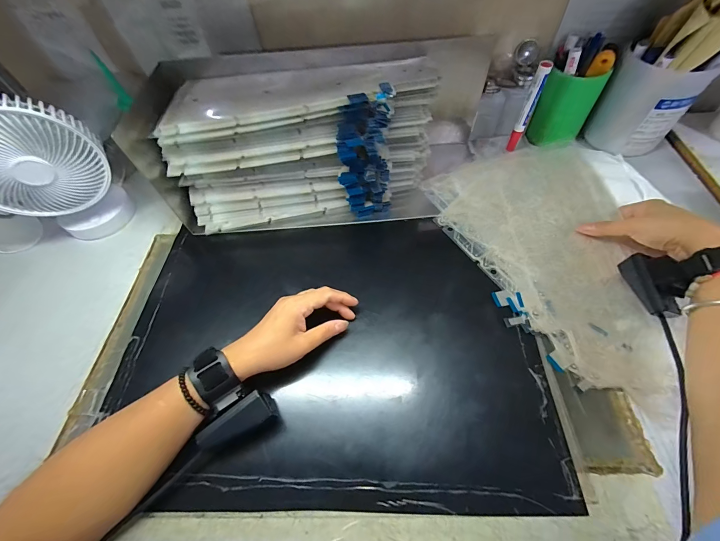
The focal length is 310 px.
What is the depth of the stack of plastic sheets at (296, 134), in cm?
42.9
